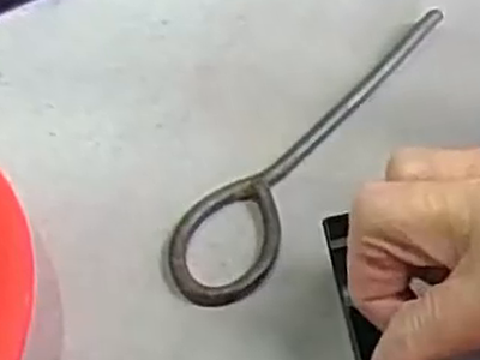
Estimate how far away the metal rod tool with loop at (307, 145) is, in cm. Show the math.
Opposite edges: (171, 287), (443, 14)
Actual size ≈ 15.6 cm
Size in the image = sqrt((443 - 171)^2 + (287 - 14)^2) = 385 px
Focal length ≈ 900 px
Depth = focal length * actual size / size in the image = 900 * 15.6 / 385 = 36.5 cm
